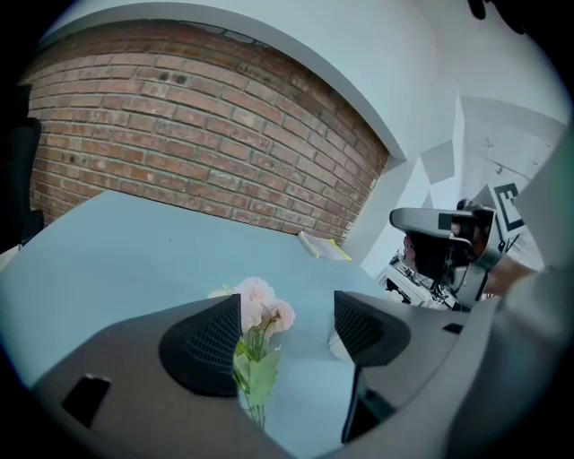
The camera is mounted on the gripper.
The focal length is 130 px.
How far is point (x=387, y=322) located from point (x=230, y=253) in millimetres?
About 370 mm.
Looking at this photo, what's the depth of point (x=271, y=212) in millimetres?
About 587 mm.
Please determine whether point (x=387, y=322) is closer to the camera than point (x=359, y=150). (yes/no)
Yes.
